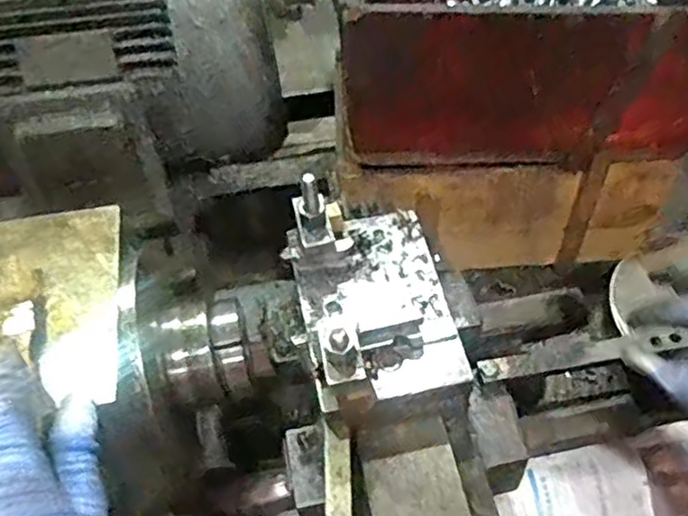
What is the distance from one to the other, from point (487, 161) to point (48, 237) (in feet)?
1.33

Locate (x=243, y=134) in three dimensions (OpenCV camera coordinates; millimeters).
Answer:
(-96, -121, 706)

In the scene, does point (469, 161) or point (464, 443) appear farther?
point (469, 161)

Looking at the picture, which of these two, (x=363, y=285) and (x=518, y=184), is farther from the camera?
(x=518, y=184)

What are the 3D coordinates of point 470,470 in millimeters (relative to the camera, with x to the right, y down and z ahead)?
(97, 162, 487)

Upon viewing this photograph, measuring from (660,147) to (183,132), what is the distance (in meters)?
0.46

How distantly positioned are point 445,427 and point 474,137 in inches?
11.47

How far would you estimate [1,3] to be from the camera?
68.1 centimetres

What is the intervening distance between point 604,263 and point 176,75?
499 millimetres

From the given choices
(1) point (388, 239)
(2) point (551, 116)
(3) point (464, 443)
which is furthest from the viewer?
(2) point (551, 116)

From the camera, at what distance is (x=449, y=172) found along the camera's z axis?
0.68 meters

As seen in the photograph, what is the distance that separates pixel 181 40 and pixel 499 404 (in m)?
0.44

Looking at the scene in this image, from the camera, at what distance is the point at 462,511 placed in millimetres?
451

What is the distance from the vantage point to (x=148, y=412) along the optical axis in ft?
1.31

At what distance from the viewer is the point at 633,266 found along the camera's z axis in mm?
622

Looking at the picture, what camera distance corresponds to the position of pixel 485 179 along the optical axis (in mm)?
683

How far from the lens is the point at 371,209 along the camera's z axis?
24.51 inches

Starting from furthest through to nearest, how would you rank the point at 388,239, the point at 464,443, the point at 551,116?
the point at 551,116 → the point at 388,239 → the point at 464,443

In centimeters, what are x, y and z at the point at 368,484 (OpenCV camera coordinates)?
(1.9, 16.4, 46.8)

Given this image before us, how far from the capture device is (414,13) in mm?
565

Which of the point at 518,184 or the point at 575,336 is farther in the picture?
the point at 518,184

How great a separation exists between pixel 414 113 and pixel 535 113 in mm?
113

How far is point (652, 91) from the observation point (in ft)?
1.96
